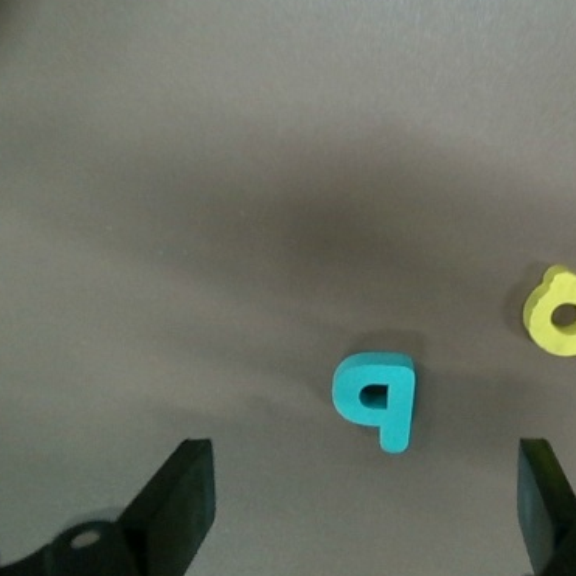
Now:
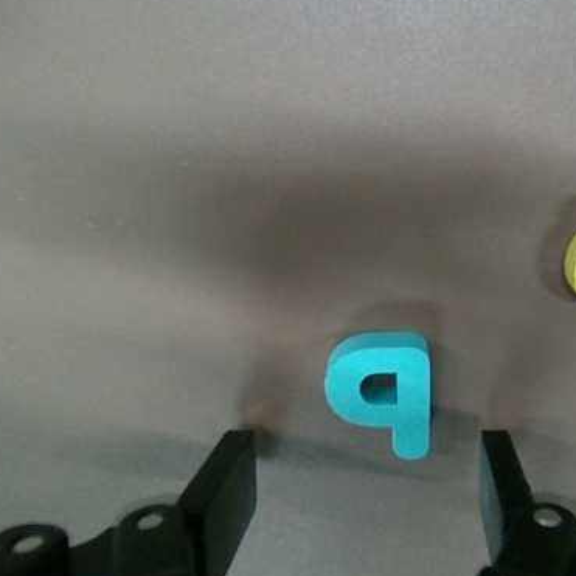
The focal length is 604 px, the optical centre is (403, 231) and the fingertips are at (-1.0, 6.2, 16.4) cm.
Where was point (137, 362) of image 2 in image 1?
[182, 361]
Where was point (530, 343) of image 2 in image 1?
[492, 370]
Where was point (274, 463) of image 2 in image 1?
[281, 449]
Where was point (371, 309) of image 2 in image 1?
[372, 333]
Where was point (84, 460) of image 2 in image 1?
[129, 437]
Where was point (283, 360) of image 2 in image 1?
[298, 367]
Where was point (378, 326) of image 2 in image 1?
[376, 347]
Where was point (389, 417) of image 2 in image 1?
[379, 418]
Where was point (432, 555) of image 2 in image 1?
[401, 533]
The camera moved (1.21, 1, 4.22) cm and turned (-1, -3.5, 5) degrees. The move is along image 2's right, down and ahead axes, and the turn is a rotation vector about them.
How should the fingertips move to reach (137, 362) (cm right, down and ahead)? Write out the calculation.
Match in image 1: (182, 361)
Lens distortion: small
Corrected for the turn = (182, 361) rotated by (1, 3.5, -5) degrees = (235, 364)
Shift in x = 235 - 137 = 98 px
Pixels from centre = 235 - 403 = -168 px
Depth = (focal length * move right - pixels from centre * move ahead) / shift = (604 * 1.21 - (-168) * 4.22) / 98 = (730.84 - (-708.96)) / 98 = 1439.8 / 98 = 14.7 cm
Right of the camera = (x - centre x) * depth / focal length = (137 - 403) * 14.7 / 604 = -6.5 cm
Down from the camera = (y - centre y) * depth / focal length = (362 - 231) * 14.7 / 604 = 3.2 cm
Offset = (right, down, depth) - fingertips = (-6.5, 3.2, 14.7) - (-1.0, 6.2, 16.4) = (-5.5, -3.0, -1.7) cm
Would the fingertips close on that exact spot? no
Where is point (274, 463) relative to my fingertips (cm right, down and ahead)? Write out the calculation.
Match in image 1: (281, 449)
Lens distortion: small
Corrected for the turn = (281, 449) rotated by (1, 3.5, -5) degrees = (338, 443)
Shift in x = 338 - 274 = 64 px
Pixels from centre = 338 - 403 = -65 px
Depth = (focal length * move right - pixels from centre * move ahead) / shift = (604 * 1.21 - (-65) * 4.22) / 64 = (730.84 - (-274.3)) / 64 = 1005.14 / 64 = 15.7 cm
Right of the camera = (x - centre x) * depth / focal length = (274 - 403) * 15.7 / 604 = -3.4 cm
Down from the camera = (y - centre y) * depth / focal length = (463 - 231) * 15.7 / 604 = 6.0 cm
Offset = (right, down, depth) - fingertips = (-3.4, 6.0, 15.7) - (-1.0, 6.2, 16.4) = (-2.4, -0.2, -0.7) cm
Would the fingertips close on that exact spot? maybe
